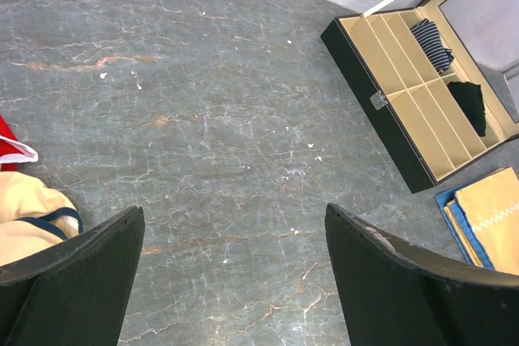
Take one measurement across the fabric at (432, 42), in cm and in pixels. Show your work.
Actual size ≈ 11.2 cm
Edges: (419, 21), (448, 68)
Size in the image = √((448 - 419)² + (68 - 21)²) = 55 px
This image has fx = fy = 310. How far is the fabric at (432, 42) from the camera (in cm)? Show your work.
Distance from the camera = focal length · actual size / size in the image = 310 · 11.2 / 55 = 63.1 cm
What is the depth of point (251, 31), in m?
0.531
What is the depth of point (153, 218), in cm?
36.9
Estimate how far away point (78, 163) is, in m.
0.361
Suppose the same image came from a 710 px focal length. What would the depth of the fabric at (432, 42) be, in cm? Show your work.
Distance from the camera = focal length · actual size / size in the image = 710 · 11.2 / 55 = 144.6 cm
